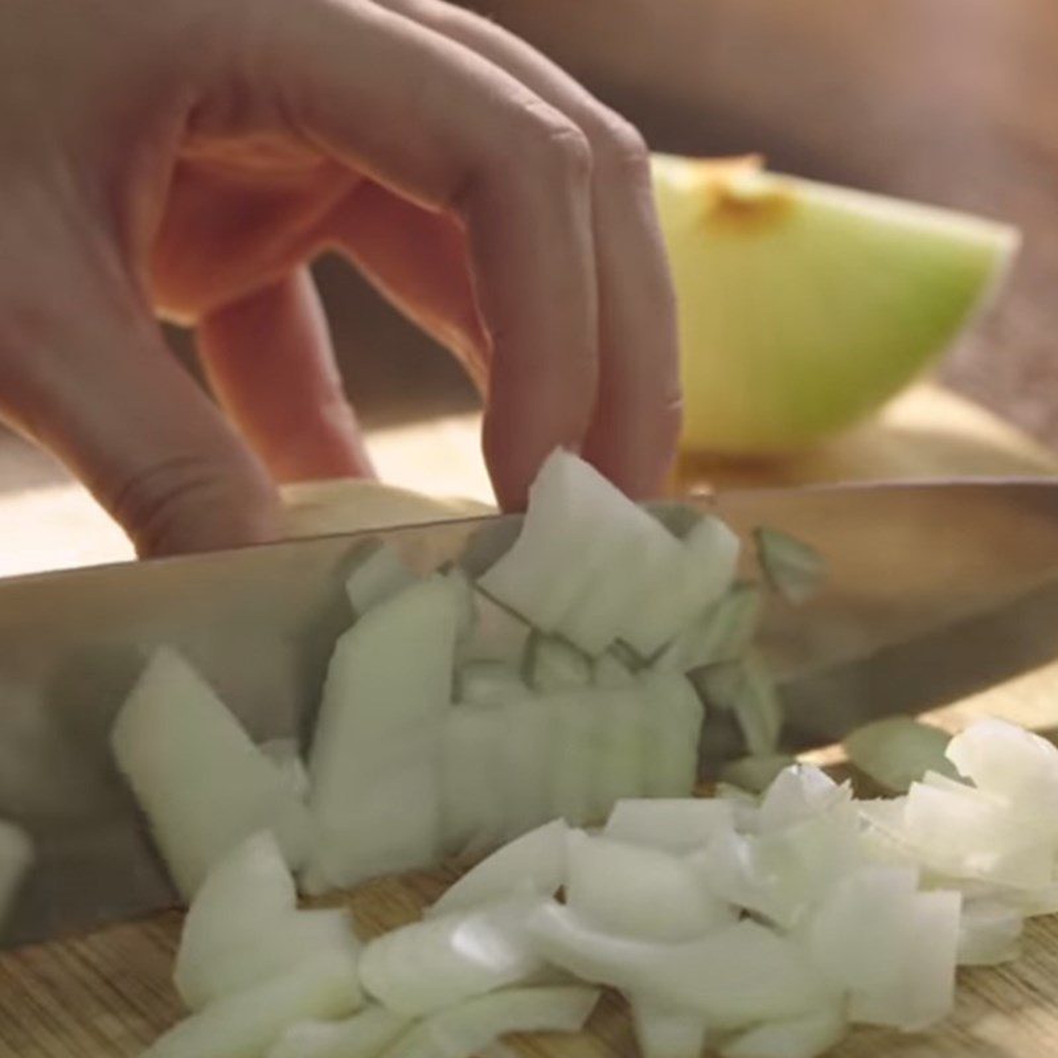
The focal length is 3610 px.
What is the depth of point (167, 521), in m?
0.40
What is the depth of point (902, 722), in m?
0.43
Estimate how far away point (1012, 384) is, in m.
0.59
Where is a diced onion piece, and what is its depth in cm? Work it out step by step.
Pixel: (382, 738)
Edge pixels: (353, 884), (417, 582)
Size in the image = sqrt((417 - 353)^2 + (884 - 582)^2) = 309 px
Actual size: about 3.4 cm
Depth = focal length * actual size / size in the image = 3610 * 3.4 / 309 = 39.7 cm
